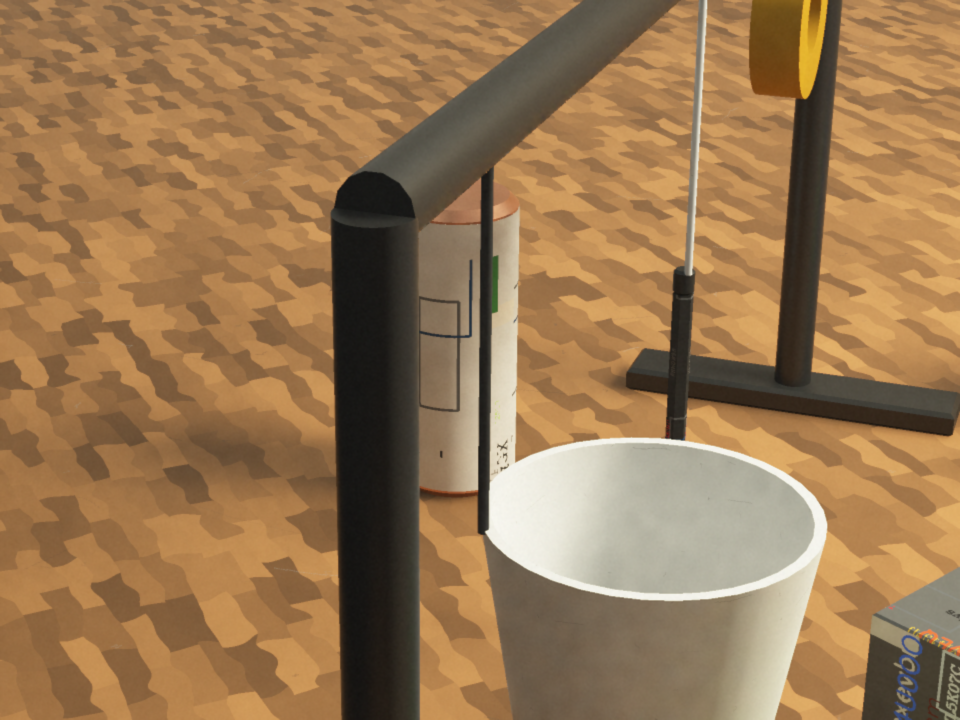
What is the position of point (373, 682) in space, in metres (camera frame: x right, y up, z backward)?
(-0.023, -0.070, -0.430)

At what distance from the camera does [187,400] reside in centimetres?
96.4

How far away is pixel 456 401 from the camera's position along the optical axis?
2.786ft

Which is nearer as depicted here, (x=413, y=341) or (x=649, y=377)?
(x=413, y=341)

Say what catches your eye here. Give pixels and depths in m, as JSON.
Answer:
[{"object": "can", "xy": [459, 342], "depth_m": 0.838}]

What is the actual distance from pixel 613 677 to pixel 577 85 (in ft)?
0.483

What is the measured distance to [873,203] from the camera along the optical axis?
4.095 feet

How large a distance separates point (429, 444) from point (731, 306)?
0.930 ft

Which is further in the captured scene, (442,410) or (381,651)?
(442,410)

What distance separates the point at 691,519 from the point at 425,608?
0.254m

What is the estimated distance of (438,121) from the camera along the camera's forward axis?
425mm

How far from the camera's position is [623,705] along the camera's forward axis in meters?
0.487

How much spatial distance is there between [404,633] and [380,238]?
9.2 cm

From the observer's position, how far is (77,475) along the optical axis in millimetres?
888

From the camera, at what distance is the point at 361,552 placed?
417mm

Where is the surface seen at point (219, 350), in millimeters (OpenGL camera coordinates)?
(-135, 5, -1021)

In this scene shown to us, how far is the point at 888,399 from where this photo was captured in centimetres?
94.4

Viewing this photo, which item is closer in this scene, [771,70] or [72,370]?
[771,70]
